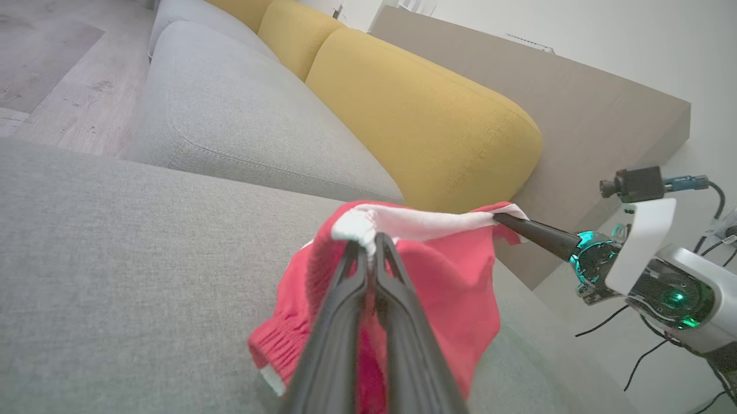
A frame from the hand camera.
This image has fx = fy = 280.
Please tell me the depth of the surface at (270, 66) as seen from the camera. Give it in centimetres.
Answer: I'd estimate 103.4 cm.
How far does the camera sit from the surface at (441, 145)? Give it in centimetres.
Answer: 75.2 cm from the camera.
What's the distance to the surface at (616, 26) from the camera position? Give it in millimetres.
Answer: Close to 973 mm.
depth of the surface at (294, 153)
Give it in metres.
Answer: 0.538 m or so.
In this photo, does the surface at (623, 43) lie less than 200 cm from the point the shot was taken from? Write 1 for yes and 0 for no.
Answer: 1
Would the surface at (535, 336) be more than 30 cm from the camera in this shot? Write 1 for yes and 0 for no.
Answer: 1
